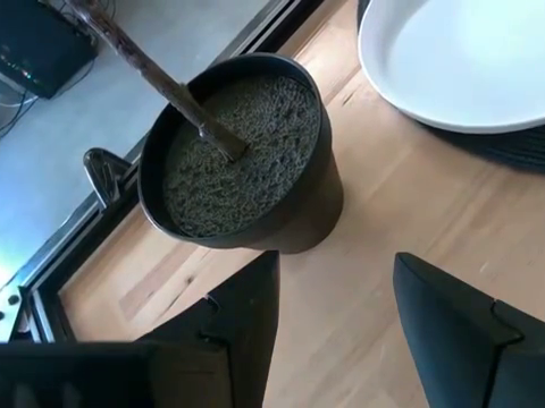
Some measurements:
Measured in 3D, the distance from pixel (134, 27) to pixel (459, 127) is 2585 mm.
The 3D distance between pixel (537, 146) and pixel (60, 53) comes to 2578 mm.
The segment joining pixel (403, 300) and pixel (24, 118) has a length of 2914 mm.
Comparing pixel (95, 236) and pixel (24, 118), the more distant object is pixel (24, 118).
The estimated depth of pixel (134, 27) from the camera is 2379 mm.
